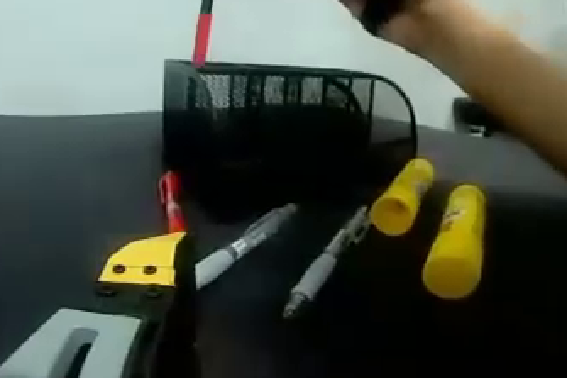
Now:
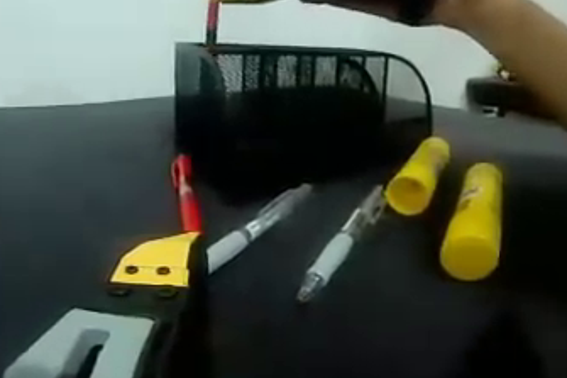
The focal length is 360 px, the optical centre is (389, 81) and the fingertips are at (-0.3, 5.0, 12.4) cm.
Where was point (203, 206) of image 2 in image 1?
[191, 224]
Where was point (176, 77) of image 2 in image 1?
[165, 93]
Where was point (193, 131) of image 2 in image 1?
[181, 148]
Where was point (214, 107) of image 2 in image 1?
[201, 121]
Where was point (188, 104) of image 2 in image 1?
[176, 118]
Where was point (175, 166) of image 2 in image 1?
[162, 183]
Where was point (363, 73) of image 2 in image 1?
[348, 94]
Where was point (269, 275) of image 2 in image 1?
[255, 293]
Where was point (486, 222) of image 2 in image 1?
[468, 243]
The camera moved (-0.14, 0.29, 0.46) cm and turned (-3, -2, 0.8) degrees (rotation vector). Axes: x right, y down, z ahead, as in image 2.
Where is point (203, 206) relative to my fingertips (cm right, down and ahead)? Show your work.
In image 1: (191, 224)
Lens distortion: too large to triangulate
Depth by eye ≈ 20.2 cm
Right of the camera ≈ -12.1 cm
Down from the camera ≈ 8.2 cm
From the fingertips = (right, down, depth) - fingertips = (-12.1, 8.2, 20.2) - (-0.3, 5.0, 12.4) = (-11.8, 3.2, 7.8) cm
Between the fingers? no
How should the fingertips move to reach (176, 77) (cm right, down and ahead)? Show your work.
In image 1: (165, 93)
Lens distortion: too large to triangulate
Depth by eye ≈ 28.8 cm
Right of the camera ≈ -19.4 cm
Down from the camera ≈ -0.4 cm
From the fingertips = (right, down, depth) - fingertips = (-19.4, -0.4, 28.8) - (-0.3, 5.0, 12.4) = (-19.1, -5.4, 16.4) cm
Between the fingers? no
